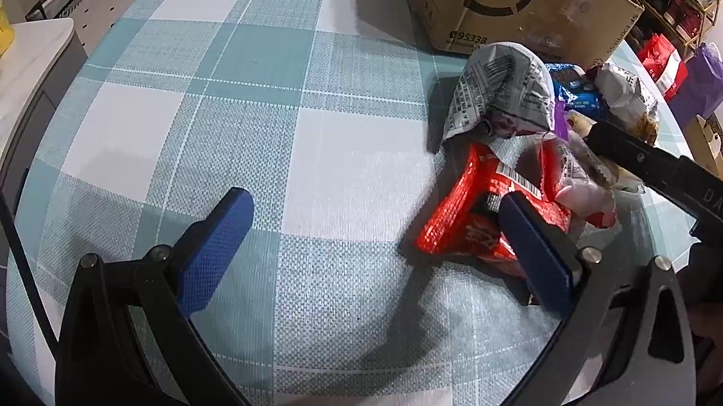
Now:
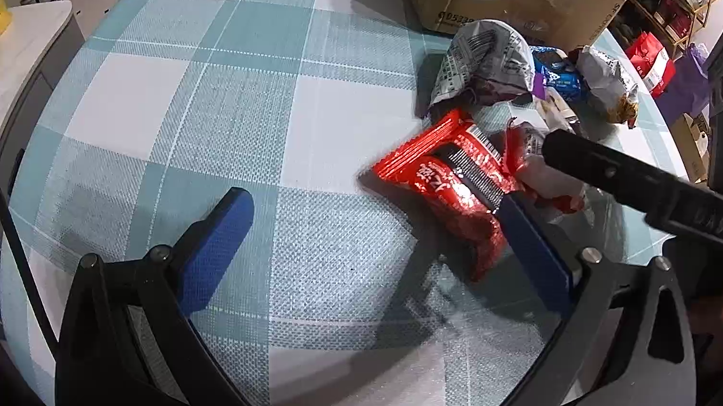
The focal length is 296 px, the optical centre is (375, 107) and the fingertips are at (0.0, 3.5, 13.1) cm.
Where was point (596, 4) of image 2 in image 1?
[614, 16]
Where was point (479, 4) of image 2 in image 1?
[493, 21]
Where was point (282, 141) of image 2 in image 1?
[283, 183]
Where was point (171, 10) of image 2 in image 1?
[167, 35]
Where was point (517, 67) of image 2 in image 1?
[538, 101]
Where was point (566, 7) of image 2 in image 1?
[584, 21]
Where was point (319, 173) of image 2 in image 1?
[323, 218]
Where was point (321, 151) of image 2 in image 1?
[325, 194]
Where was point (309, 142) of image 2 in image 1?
[312, 184]
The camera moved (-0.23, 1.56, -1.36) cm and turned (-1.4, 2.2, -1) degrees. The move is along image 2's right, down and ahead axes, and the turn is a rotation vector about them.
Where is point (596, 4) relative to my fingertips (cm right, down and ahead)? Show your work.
In image 1: (614, 16)
Lens distortion: too large to triangulate
Depth ~ 20.7 cm
Right of the camera ~ 20.6 cm
Down from the camera ~ -9.7 cm
From the fingertips = (right, down, depth) - fingertips = (20.6, -9.7, 20.7) - (0.0, 3.5, 13.1) = (20.6, -13.2, 7.6) cm
Would closing now pinch that exact spot? no
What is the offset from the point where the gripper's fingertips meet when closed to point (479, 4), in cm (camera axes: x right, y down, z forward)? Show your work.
In image 1: (493, 21)
Lens distortion: too large to triangulate
Depth ~ 21.4 cm
Right of the camera ~ 8.2 cm
Down from the camera ~ -8.2 cm
From the fingertips = (right, down, depth) - fingertips = (8.2, -8.2, 21.4) - (0.0, 3.5, 13.1) = (8.2, -11.7, 8.3) cm
Would closing now pinch that exact spot? no
